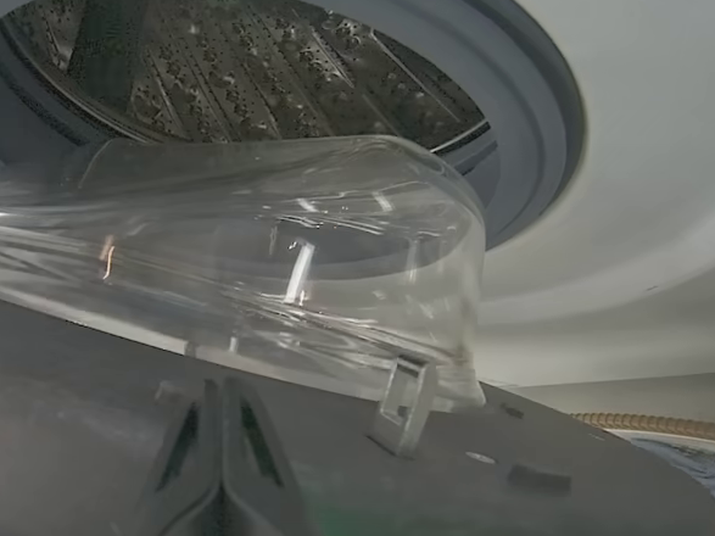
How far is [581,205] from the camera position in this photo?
0.287 meters

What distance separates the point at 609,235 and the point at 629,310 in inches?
4.10

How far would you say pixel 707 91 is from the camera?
0.195m

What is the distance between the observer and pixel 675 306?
388 millimetres

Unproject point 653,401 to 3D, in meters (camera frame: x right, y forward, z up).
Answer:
(0.249, 0.586, -0.117)

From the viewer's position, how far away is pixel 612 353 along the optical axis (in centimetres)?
51.4

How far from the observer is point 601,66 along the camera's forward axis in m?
0.191

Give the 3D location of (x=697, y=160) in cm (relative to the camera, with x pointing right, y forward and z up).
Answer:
(11.1, 23.5, 3.6)

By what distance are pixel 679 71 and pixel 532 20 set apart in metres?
0.044

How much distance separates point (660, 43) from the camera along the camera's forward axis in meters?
0.177

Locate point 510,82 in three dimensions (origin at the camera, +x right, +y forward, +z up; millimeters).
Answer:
(44, 199, 55)

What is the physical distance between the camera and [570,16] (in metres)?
0.171

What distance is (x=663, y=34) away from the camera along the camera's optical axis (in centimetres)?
17.3

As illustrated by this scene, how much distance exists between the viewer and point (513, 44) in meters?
0.183

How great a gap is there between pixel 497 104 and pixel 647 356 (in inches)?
14.04
